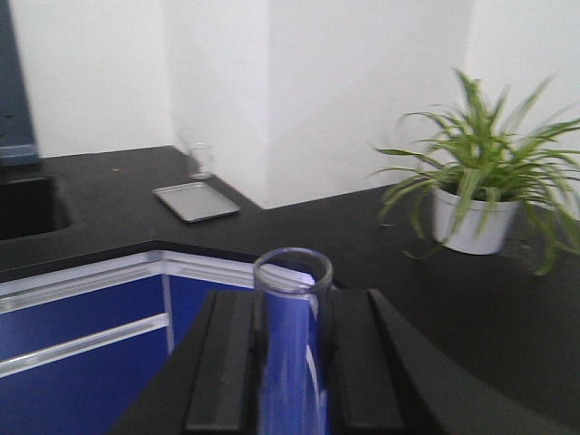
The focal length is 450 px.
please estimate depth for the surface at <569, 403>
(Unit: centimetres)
Measured from the camera, the surface at <569, 403> is 58.8 cm away.
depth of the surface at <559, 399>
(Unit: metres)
The surface at <559, 399> has a depth from the camera of 0.595 m.
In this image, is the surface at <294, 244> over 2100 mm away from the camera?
no
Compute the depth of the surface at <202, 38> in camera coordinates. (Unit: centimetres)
The surface at <202, 38> has a depth from the camera of 128.4 cm.
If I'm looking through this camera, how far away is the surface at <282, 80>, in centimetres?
The surface at <282, 80> is at a depth of 104.6 cm.
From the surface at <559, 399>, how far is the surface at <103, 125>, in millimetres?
The Euclidean distance from the surface at <559, 399> to the surface at <103, 125> measures 1465 mm.
